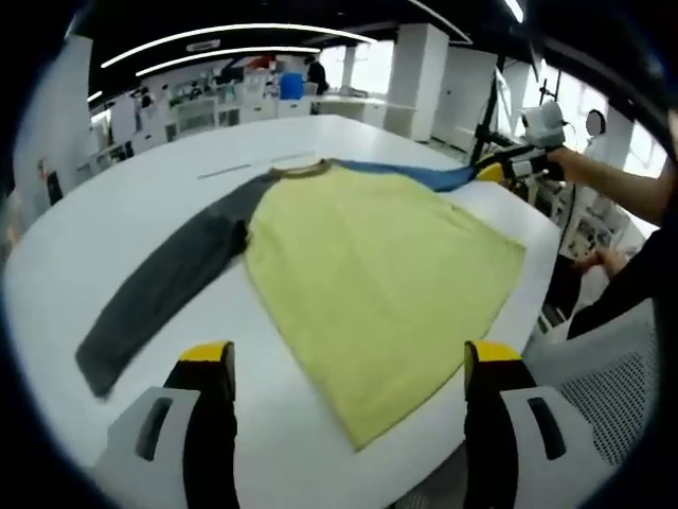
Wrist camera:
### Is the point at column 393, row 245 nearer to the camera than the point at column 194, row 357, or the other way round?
The point at column 194, row 357

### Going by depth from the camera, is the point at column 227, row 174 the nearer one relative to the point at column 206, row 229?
No

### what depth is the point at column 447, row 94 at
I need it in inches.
147.0 inches

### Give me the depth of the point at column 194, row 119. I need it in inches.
58.2 inches

